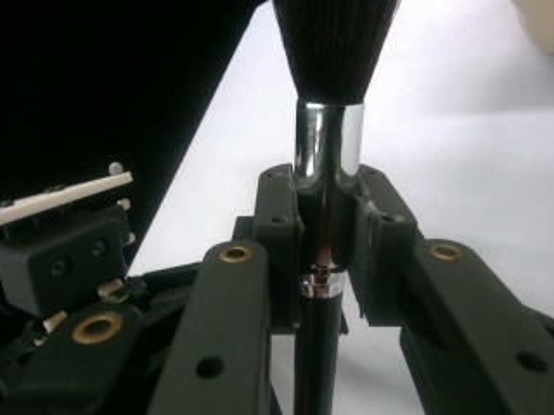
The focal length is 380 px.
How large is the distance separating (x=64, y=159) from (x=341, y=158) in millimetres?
898

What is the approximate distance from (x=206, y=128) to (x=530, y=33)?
1.212 feet

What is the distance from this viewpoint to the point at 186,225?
1.348 ft

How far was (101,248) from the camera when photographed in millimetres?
181

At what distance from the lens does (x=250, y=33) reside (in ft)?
1.665

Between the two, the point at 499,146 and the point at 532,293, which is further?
the point at 499,146

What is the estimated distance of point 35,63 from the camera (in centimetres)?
78.7

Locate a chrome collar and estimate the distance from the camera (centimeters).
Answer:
(324,147), 8.7 centimeters

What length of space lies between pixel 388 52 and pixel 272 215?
25.5cm

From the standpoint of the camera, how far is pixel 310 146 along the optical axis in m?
0.089

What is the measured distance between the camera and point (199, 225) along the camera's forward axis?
38.9 centimetres

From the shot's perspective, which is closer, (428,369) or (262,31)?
(428,369)

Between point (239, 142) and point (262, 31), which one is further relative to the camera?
point (262, 31)

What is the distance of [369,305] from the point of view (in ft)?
0.266

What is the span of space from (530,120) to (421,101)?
7.2 cm

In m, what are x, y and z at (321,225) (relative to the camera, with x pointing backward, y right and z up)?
(-0.091, 0.011, -0.004)

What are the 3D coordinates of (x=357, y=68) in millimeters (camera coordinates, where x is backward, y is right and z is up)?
(-79, 17, 30)

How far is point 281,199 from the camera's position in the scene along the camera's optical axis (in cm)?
8.7
